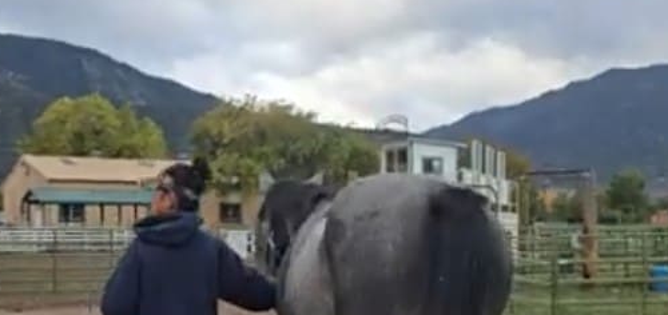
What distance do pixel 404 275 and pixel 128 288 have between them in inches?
37.2

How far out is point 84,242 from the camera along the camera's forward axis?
1070 inches

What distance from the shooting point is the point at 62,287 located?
19859mm

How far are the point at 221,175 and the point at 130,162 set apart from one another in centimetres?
1341

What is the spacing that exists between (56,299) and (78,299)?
0.34 m

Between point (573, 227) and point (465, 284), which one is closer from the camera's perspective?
point (465, 284)

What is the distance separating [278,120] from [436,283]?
5262 cm

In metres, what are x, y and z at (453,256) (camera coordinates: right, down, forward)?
(0.39, 0.33, 3.94)

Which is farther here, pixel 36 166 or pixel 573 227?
pixel 36 166

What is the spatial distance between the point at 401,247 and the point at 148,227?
34.4 inches

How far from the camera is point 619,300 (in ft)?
44.2

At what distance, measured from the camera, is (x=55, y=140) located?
73315 mm

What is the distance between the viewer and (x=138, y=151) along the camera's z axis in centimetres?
7262

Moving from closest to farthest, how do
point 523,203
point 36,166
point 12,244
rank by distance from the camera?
point 12,244, point 523,203, point 36,166

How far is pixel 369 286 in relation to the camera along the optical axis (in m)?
4.05

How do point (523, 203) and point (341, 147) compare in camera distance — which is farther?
point (341, 147)

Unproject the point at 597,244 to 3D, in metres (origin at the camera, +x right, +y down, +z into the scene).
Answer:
(4.30, 1.43, 19.52)

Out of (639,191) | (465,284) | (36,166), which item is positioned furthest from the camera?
(36,166)

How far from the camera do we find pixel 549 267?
1480cm

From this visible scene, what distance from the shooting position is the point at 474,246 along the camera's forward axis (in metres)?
3.98

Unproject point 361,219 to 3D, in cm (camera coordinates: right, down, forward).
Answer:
(10, 22, 414)

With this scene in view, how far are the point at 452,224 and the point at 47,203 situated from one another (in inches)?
1899

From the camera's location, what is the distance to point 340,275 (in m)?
4.16
